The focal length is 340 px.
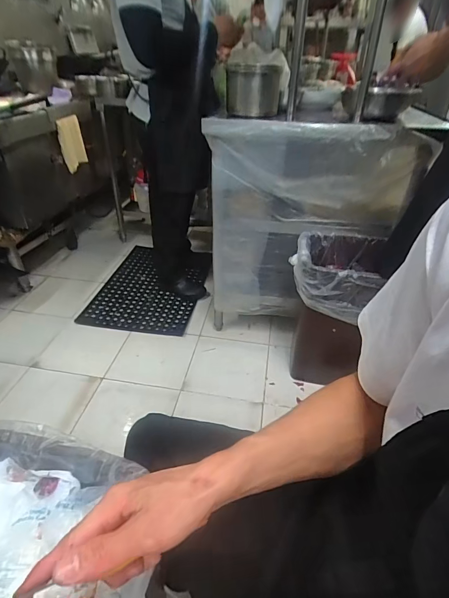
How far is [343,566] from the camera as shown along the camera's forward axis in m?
0.331

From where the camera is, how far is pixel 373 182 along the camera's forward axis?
1.004 meters

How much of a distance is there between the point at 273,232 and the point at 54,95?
121.8 cm

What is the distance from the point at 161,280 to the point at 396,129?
1.235 metres

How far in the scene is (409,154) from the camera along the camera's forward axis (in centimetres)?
93.7

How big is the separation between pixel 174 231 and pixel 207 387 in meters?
0.872

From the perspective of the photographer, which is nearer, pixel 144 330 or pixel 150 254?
pixel 144 330

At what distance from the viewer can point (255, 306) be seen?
136.3 cm

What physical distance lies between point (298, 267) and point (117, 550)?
88.9cm

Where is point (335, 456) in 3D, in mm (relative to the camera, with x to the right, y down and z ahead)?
(114, 162, 349)

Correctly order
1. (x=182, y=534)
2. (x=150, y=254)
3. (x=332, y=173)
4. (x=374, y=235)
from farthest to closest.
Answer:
(x=150, y=254)
(x=374, y=235)
(x=332, y=173)
(x=182, y=534)

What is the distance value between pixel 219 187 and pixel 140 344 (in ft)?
2.381

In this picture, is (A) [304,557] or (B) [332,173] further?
(B) [332,173]

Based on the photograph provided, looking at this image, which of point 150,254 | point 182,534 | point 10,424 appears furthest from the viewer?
point 150,254

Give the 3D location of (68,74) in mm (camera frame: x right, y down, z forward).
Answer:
(-987, -1420, 2135)

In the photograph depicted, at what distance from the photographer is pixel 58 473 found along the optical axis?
1.708 ft

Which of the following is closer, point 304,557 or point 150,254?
point 304,557

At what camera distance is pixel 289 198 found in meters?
1.099

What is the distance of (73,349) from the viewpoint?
1443 mm

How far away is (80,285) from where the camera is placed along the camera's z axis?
1.777 m

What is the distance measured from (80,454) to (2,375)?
990 millimetres

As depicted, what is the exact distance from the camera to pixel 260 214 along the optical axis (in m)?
1.153

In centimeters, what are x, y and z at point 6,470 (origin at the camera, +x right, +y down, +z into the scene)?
(-34.5, 27.2, 53.5)
